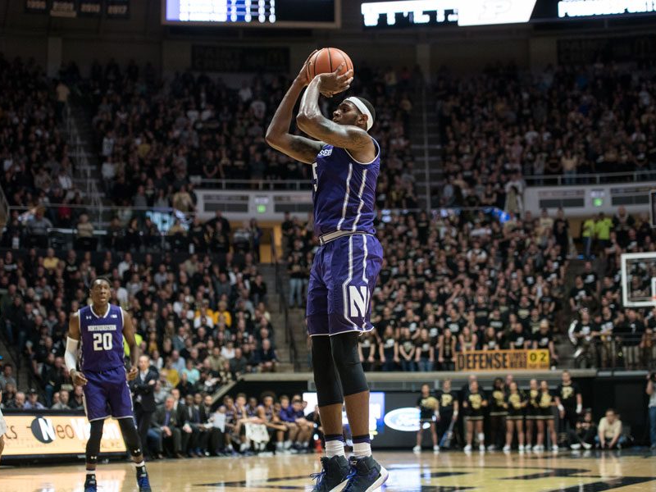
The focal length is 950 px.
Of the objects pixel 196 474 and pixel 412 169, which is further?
pixel 412 169

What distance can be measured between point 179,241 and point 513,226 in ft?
32.3

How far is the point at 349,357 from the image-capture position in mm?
6198

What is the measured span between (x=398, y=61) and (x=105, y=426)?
23.7 m

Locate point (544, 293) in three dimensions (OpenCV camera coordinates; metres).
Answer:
(5.75, 1.26, 25.17)

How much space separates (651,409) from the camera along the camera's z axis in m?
20.6

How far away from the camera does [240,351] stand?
23.3 meters

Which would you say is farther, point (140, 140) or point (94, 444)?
point (140, 140)

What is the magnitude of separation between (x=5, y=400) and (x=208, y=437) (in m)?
4.56

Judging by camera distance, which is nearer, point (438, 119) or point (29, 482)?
point (29, 482)

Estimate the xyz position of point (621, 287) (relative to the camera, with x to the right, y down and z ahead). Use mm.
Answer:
(7345, 1035, 23615)

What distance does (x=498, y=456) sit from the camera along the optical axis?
59.8 ft

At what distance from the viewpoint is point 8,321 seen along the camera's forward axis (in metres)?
20.7

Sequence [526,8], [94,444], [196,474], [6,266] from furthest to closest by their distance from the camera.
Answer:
1. [526,8]
2. [6,266]
3. [196,474]
4. [94,444]

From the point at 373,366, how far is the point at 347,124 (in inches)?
684

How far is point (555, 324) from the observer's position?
2519 centimetres

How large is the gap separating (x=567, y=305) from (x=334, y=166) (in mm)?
20585

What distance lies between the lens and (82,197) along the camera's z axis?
1139 inches

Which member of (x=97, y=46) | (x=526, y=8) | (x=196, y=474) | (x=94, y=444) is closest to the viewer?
(x=94, y=444)

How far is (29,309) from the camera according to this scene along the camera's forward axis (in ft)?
69.3

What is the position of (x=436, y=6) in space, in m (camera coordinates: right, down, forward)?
(3.49, -7.71, 30.43)

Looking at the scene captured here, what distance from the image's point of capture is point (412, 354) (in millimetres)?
23344

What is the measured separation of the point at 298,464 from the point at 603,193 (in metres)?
19.6
